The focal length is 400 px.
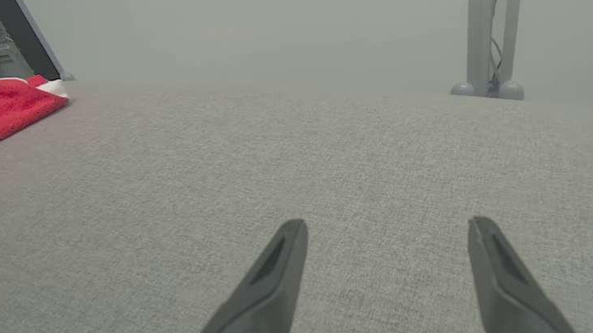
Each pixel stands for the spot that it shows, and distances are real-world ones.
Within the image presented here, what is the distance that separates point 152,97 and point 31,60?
1.557 meters

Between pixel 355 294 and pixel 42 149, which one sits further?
pixel 42 149

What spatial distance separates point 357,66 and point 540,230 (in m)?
0.558

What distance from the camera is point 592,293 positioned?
14.3cm

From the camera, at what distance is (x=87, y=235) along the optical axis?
26.0 cm

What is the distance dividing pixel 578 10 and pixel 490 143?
0.390m

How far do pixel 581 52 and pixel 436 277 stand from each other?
1.728 ft

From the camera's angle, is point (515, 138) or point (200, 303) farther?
point (515, 138)

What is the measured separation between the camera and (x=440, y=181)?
0.742ft

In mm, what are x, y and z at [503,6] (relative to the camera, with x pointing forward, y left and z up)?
(537, -294, 231)

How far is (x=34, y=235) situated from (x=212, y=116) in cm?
16.0

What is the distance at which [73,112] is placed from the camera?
18.23 inches

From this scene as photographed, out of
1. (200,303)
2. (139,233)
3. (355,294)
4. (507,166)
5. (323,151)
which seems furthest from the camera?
(323,151)

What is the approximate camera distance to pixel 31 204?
12.07 inches

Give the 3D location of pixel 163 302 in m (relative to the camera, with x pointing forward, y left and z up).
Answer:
(0.201, 0.062, -0.065)

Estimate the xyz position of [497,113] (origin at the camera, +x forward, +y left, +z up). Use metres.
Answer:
(0.300, -0.161, 0.044)

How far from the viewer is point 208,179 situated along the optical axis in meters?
0.281

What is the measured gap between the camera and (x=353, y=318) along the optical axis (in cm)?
16.5

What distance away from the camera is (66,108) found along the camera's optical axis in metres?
0.478

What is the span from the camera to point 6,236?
0.282 metres

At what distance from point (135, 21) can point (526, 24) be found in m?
0.736

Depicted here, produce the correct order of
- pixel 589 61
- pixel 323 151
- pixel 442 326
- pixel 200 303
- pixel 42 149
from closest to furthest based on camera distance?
pixel 442 326
pixel 200 303
pixel 323 151
pixel 42 149
pixel 589 61

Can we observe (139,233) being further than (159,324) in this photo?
Yes
